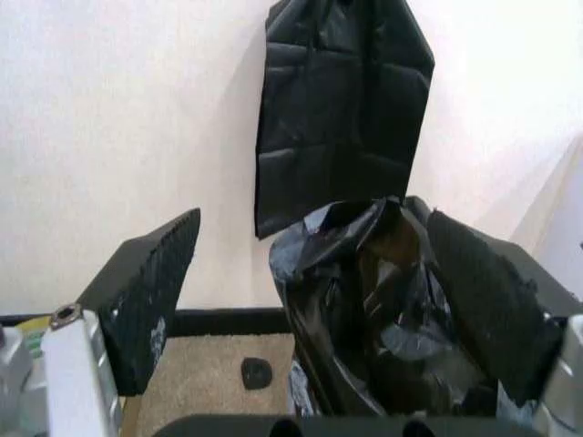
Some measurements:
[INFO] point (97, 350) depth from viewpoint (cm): 6.8
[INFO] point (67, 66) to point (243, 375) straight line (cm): 48.6
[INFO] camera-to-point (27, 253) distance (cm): 50.4
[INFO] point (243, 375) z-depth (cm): 57.1
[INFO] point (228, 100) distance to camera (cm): 49.9
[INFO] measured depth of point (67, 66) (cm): 43.4
